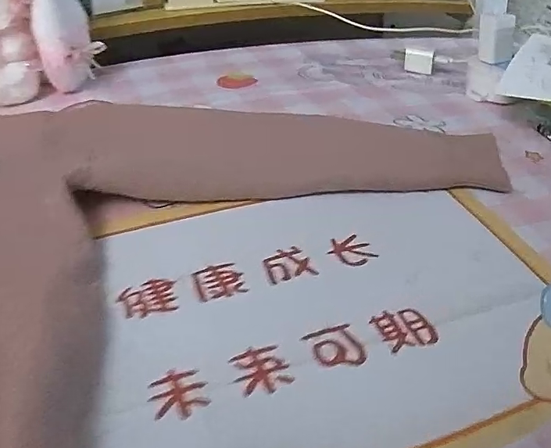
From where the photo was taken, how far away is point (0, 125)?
1.398 ft

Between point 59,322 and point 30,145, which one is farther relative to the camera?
point 30,145

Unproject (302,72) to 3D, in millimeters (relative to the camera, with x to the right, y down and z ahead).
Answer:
(27, -146, 549)

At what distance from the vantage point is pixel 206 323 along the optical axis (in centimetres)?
26.2

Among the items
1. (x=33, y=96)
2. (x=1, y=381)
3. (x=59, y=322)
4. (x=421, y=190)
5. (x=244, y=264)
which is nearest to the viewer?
(x=1, y=381)

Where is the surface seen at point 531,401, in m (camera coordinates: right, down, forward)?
(0.111, 0.071, 0.226)

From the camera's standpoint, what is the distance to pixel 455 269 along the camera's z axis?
0.982 ft

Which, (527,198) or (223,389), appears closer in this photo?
(223,389)

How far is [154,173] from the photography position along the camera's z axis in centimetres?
35.8

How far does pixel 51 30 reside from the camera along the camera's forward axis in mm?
473

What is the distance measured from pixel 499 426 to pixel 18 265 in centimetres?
24.6

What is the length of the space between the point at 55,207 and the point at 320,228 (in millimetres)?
154

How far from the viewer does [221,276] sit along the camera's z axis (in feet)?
0.95

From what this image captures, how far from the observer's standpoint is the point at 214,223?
1.086 feet

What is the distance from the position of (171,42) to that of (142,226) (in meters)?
0.36

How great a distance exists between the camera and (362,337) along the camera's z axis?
0.839 feet

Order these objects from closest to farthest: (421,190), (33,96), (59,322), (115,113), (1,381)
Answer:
(1,381) → (59,322) → (421,190) → (115,113) → (33,96)

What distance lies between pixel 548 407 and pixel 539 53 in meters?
0.35

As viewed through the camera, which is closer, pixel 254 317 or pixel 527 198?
pixel 254 317

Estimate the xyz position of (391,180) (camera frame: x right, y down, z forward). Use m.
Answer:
(0.074, -0.029, 0.368)

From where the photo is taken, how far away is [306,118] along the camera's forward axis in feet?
1.42

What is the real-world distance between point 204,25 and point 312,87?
0.18 m

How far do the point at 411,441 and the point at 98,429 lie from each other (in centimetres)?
12.3
